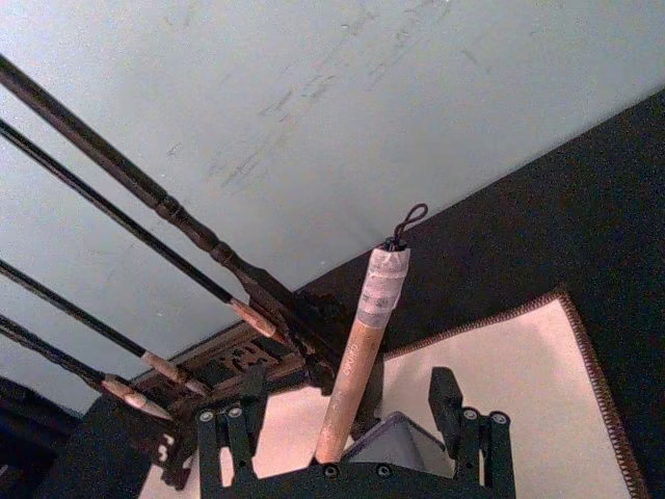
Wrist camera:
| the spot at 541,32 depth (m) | 0.30 |
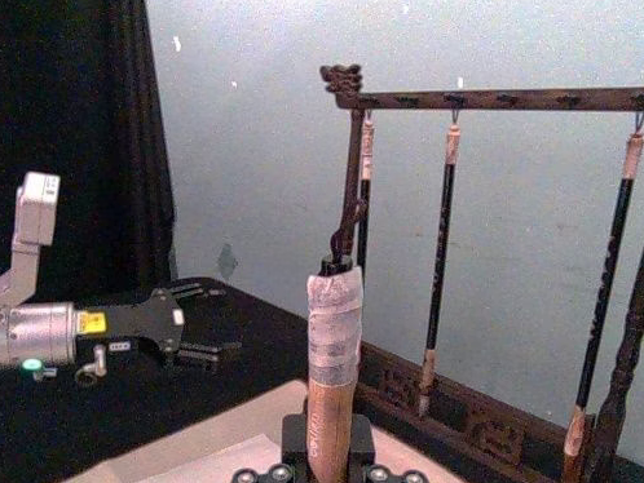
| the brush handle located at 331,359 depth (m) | 0.12 |
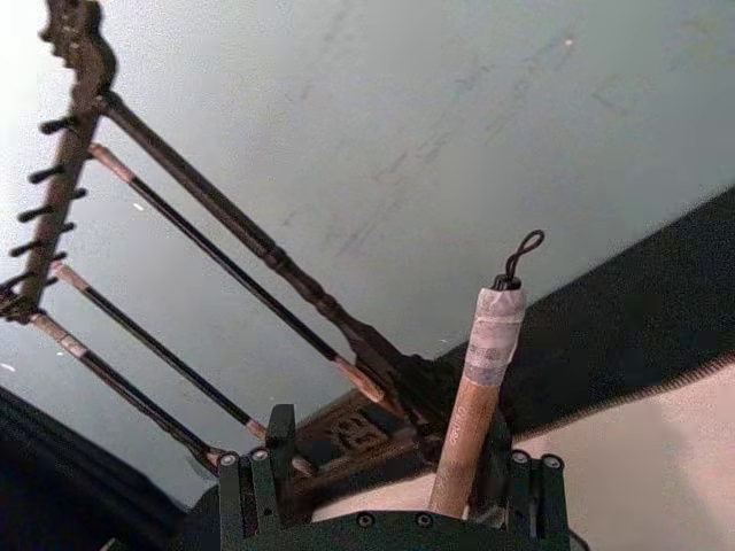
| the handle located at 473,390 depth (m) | 0.16 |
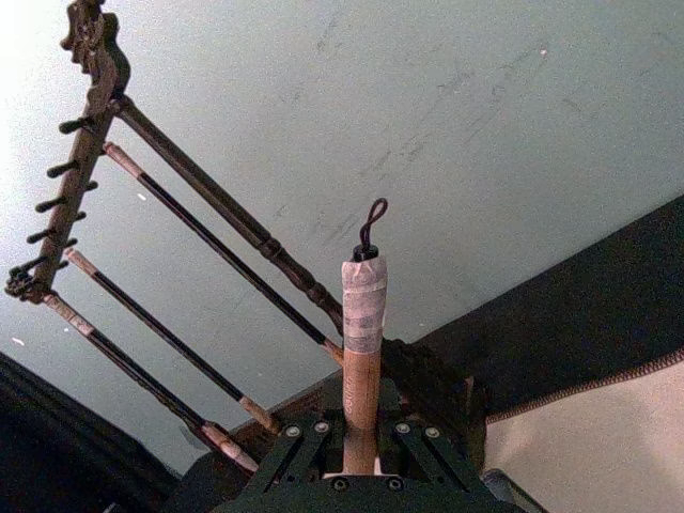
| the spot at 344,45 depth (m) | 0.35 |
